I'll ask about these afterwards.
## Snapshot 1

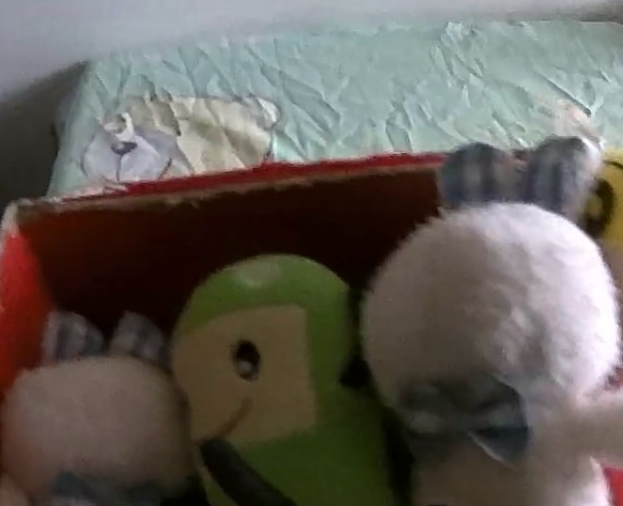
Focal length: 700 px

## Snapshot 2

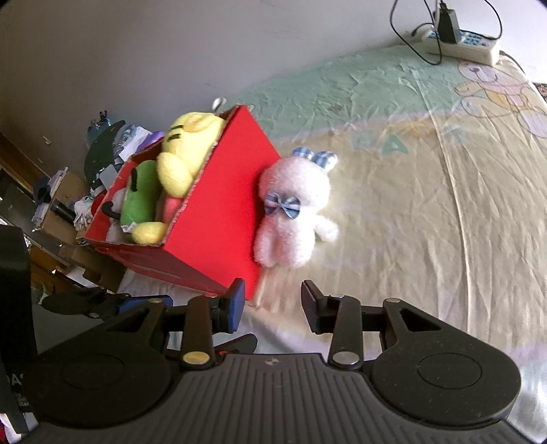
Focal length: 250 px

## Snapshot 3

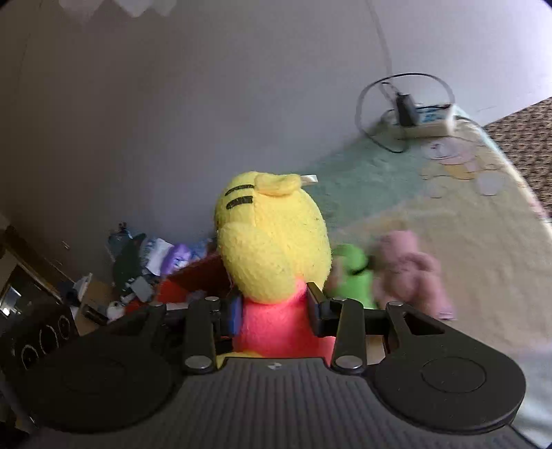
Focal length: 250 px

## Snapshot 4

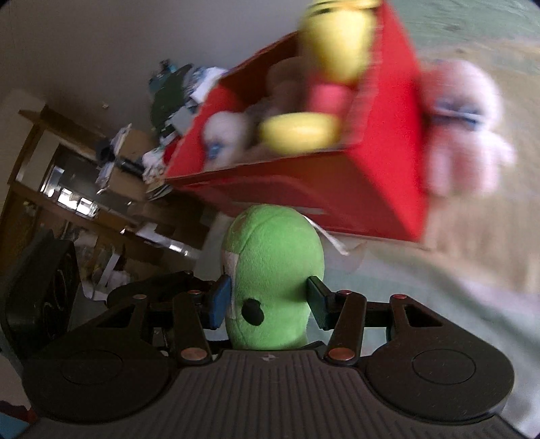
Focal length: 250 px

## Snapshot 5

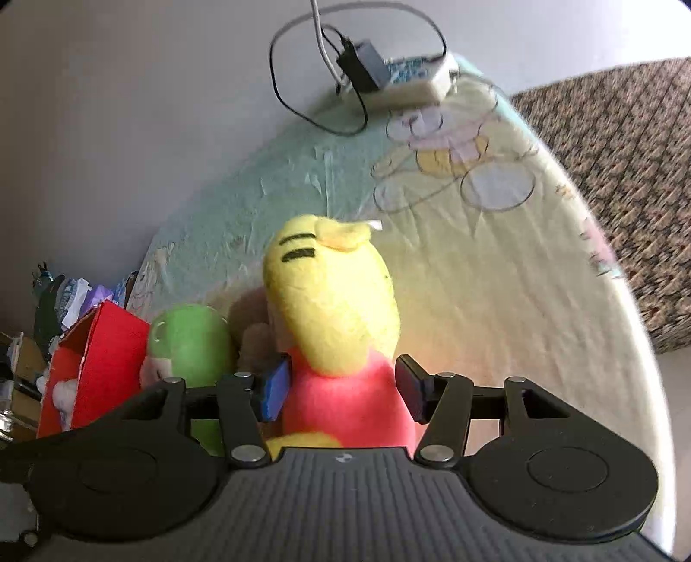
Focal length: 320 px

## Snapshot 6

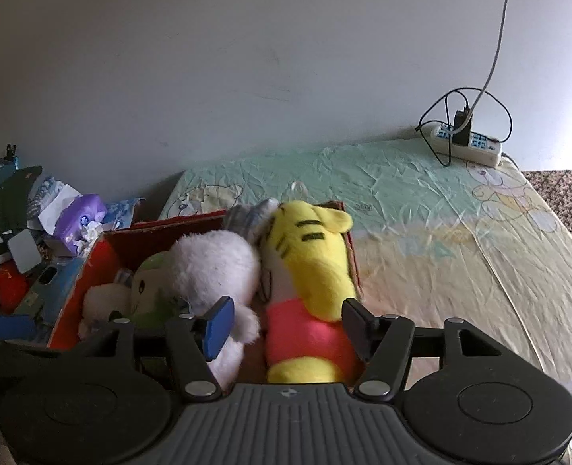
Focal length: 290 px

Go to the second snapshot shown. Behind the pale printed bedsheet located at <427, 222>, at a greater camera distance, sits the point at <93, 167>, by 0.481 metres.
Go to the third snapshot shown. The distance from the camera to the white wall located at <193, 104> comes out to 0.628 metres.
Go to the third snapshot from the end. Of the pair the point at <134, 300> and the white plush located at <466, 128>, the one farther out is the white plush located at <466, 128>.
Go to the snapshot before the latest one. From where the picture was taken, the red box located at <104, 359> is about 0.252 metres away.
